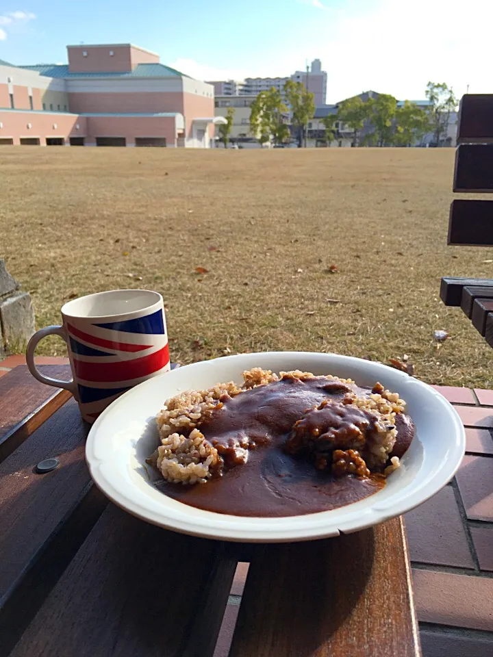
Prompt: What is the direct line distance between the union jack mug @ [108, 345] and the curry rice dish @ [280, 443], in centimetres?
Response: Roughly 15.7 centimetres

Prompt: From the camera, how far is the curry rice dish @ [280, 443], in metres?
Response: Roughly 0.511 metres

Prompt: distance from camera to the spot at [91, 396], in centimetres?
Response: Roughly 60.8 centimetres

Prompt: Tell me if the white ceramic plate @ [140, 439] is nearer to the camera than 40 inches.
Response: Yes

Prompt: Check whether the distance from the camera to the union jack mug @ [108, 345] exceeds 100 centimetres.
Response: No

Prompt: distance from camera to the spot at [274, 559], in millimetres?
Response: Roughly 475 millimetres

